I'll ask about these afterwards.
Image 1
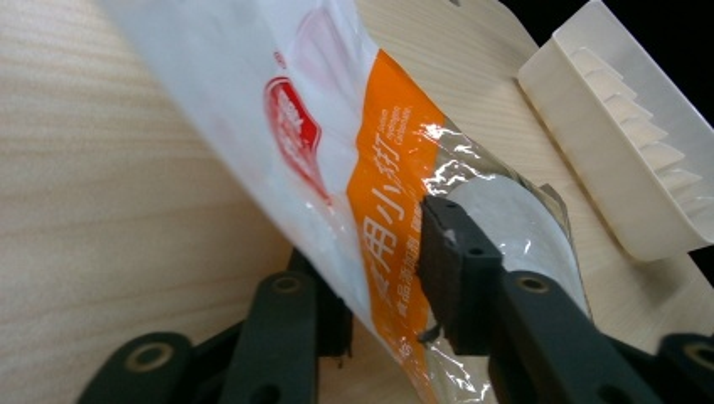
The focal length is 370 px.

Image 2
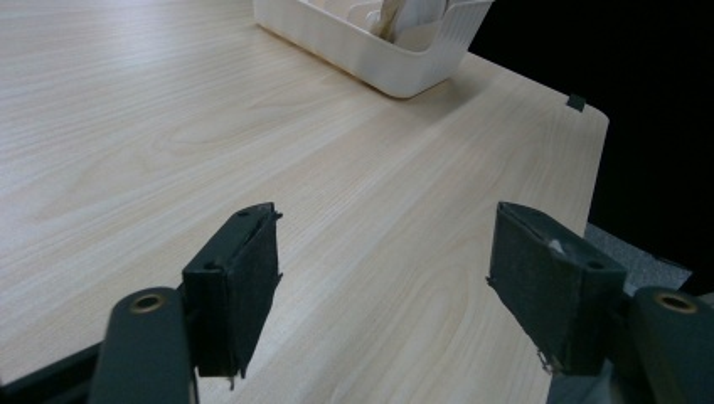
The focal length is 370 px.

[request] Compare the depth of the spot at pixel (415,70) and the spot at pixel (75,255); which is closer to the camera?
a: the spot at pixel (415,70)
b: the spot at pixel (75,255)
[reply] b
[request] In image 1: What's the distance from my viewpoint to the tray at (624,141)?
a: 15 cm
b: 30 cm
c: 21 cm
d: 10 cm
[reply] b
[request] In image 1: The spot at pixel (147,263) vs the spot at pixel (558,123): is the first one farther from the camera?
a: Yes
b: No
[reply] b
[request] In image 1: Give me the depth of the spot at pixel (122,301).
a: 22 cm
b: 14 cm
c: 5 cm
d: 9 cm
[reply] d
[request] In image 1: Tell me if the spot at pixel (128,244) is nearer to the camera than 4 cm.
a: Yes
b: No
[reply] b
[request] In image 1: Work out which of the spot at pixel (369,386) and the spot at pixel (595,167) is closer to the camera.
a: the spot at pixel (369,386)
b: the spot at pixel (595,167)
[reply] a
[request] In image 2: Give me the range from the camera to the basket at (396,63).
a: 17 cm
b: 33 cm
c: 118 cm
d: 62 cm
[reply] b
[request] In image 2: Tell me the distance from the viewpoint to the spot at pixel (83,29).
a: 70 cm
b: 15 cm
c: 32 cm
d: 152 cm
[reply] c
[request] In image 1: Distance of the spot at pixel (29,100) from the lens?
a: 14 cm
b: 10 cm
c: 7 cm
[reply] b
